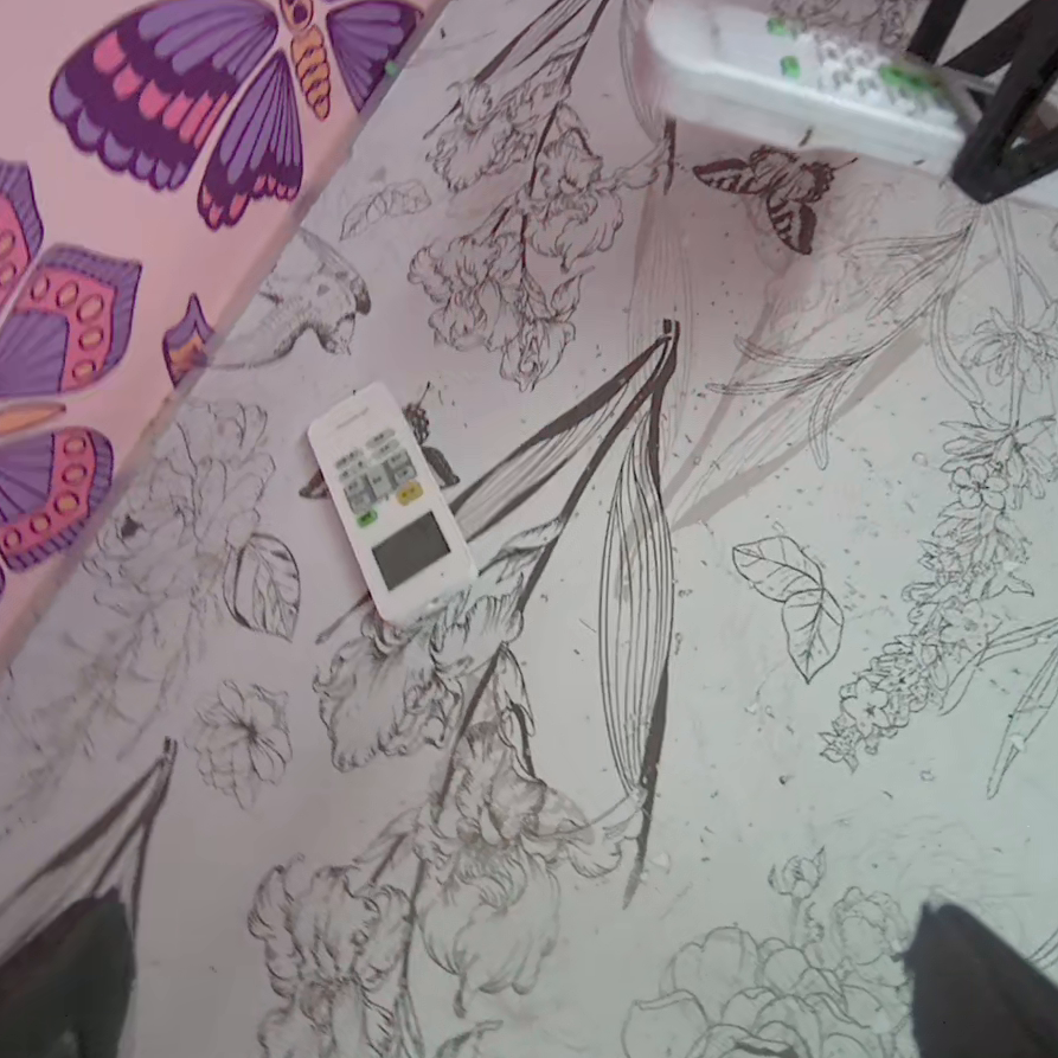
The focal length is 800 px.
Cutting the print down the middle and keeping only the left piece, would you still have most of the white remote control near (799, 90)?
no
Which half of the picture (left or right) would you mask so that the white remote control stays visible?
left
